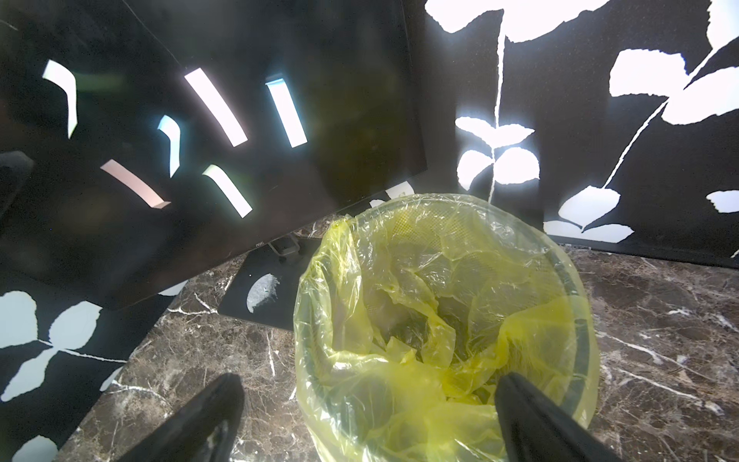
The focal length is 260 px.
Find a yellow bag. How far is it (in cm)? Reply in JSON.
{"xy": [442, 299], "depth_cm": 40.9}
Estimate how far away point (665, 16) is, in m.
0.277
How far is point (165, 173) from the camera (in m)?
0.325
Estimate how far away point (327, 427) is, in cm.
18.4
